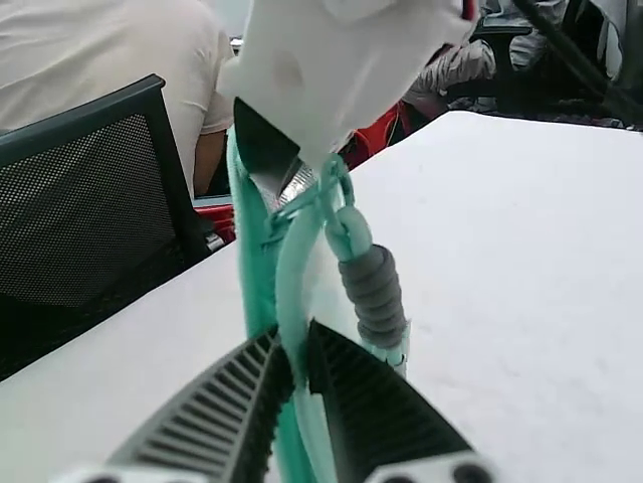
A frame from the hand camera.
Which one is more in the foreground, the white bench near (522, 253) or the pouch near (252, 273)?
the pouch
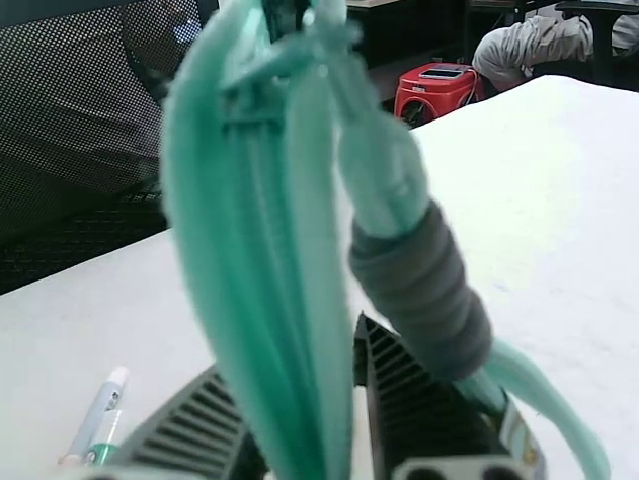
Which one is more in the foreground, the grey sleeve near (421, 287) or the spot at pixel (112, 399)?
the grey sleeve near (421, 287)
